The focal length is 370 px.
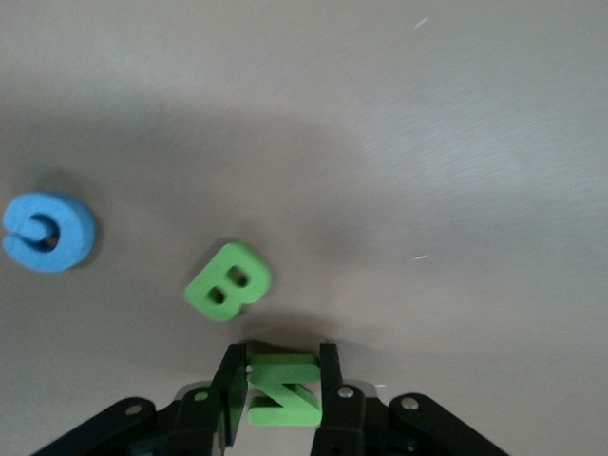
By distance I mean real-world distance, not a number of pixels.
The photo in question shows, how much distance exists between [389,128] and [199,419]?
0.117 meters

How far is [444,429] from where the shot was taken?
0.316ft

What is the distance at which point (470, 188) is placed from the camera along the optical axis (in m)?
0.145

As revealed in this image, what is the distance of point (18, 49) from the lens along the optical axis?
13.4 centimetres

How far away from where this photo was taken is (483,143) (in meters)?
0.141

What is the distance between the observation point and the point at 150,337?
0.519 ft

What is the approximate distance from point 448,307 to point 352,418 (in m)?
0.074

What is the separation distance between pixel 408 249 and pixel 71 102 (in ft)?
0.467

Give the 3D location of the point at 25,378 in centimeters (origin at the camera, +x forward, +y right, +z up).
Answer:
(16.2, -12.5, -6.6)

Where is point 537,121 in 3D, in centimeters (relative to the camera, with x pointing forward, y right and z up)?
(13.9, 8.8, 4.1)

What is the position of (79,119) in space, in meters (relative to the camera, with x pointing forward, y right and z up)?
(0.139, -0.087, 0.042)

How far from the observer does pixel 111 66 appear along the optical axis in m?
0.135

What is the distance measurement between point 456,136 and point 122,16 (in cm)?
13.1

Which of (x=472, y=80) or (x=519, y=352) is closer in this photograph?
(x=472, y=80)

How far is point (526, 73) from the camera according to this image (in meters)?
0.136

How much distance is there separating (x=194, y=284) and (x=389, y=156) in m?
0.091

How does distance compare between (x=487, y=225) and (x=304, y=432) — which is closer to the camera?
(x=487, y=225)

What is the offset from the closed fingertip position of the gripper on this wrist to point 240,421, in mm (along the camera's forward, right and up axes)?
(3, -19, -28)

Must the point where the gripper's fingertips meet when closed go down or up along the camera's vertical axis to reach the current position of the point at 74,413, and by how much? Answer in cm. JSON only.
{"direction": "down", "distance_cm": 2.4}

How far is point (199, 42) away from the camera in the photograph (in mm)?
133

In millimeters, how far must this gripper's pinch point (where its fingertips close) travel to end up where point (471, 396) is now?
86

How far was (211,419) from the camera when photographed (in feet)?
0.333

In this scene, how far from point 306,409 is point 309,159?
103 millimetres

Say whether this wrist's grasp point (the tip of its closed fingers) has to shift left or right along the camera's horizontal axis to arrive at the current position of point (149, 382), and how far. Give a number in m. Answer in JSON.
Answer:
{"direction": "left", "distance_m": 0.059}
